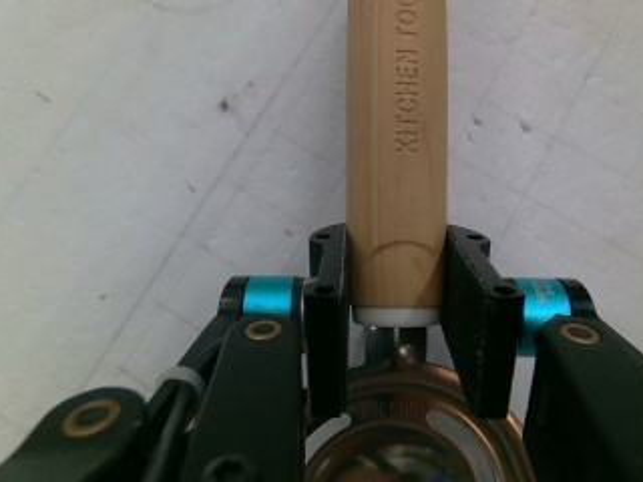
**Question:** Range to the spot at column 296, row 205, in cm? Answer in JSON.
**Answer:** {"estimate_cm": 12}

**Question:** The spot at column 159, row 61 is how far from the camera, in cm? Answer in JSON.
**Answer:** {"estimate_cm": 14}

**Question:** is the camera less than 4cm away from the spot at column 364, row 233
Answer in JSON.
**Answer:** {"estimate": false}

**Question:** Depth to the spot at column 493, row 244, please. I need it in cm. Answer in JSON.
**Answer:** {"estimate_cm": 12}

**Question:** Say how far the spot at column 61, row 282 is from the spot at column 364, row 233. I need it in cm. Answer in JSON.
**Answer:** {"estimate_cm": 9}

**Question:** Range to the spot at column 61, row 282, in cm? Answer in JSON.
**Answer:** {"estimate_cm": 13}

